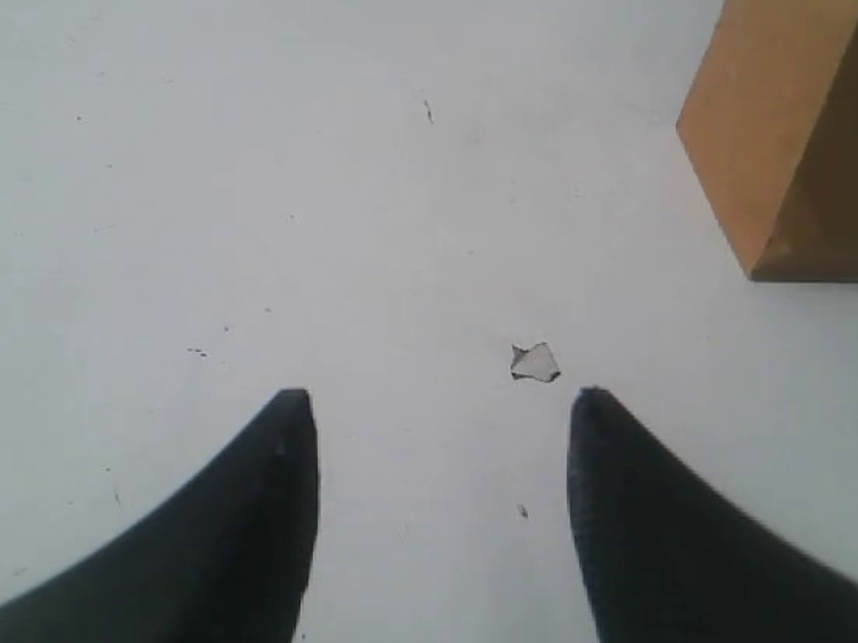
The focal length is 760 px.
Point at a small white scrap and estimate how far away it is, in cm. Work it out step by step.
Position in the image: (533, 363)
Opposite edges: (511, 362), (556, 362)
Size in the image = 556 - 511 = 45 px
True size ~ 1.9 cm
Distance = focal length * true size / size in the image = 760 * 1.9 / 45 = 32.1 cm
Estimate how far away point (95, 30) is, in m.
0.552
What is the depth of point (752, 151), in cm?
36.5
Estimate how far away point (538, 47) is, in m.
0.561
